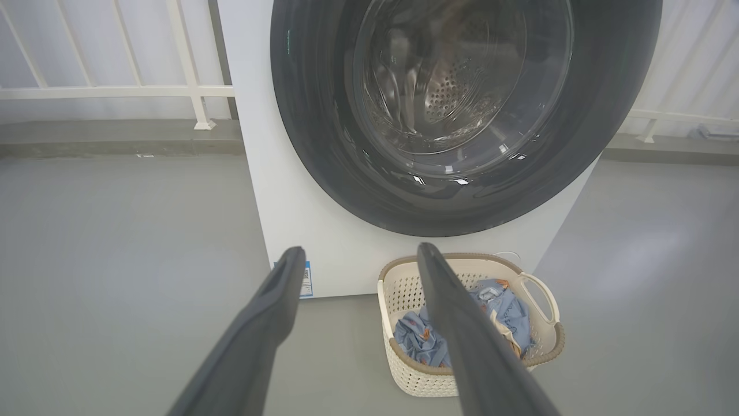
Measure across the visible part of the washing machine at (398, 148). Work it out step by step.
Actual size ≈ 53.1 cm
Endpoints: (245, 148), (603, 148)
Size in pixels = 603 - 245 = 358 px
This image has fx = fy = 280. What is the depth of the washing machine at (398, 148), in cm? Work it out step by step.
Depth = focal length * actual size / size in pixels = 280 * 53.1 / 358 = 41.5 cm
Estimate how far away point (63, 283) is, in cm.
61.9
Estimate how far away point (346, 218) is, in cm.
49.6
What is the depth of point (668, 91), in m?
1.43
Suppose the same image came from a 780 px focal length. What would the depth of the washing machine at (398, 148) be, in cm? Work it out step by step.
Depth = focal length * actual size / size in pixels = 780 * 53.1 / 358 = 115.7 cm
